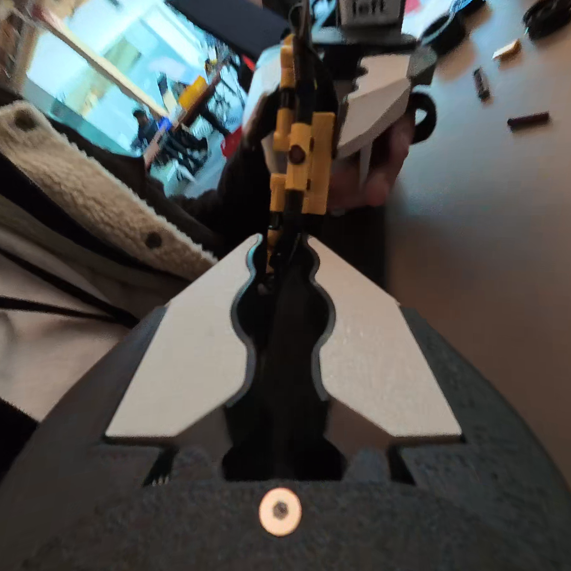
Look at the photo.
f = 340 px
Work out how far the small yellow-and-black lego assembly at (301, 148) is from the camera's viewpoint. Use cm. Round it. 12 centimetres
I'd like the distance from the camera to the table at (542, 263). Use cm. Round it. 18 centimetres
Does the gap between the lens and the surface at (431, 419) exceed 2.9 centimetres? yes
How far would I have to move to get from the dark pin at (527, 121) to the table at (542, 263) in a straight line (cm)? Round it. 11 centimetres
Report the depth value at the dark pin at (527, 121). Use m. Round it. 0.22 metres
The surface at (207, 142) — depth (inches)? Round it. 169 inches
